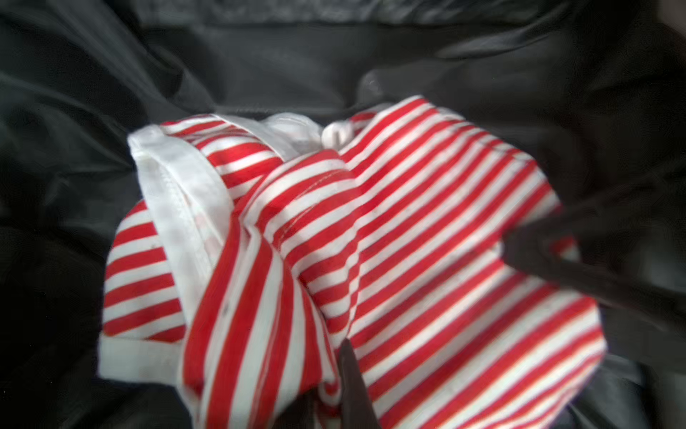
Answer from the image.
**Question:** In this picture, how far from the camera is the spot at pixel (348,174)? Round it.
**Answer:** 11 cm

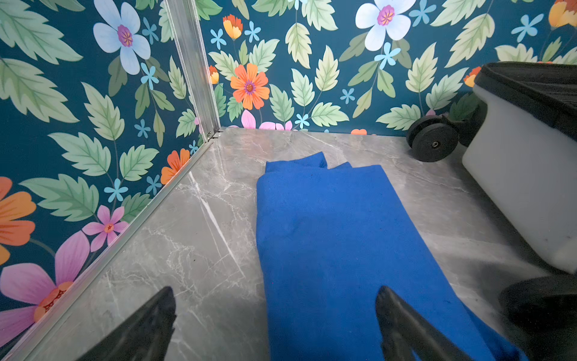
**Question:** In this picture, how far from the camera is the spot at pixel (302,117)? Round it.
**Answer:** 45 cm

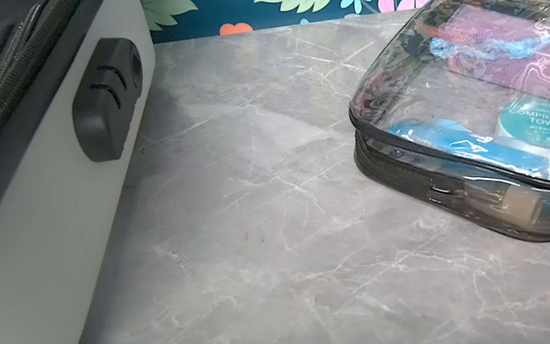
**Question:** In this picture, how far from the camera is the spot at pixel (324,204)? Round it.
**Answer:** 25 cm

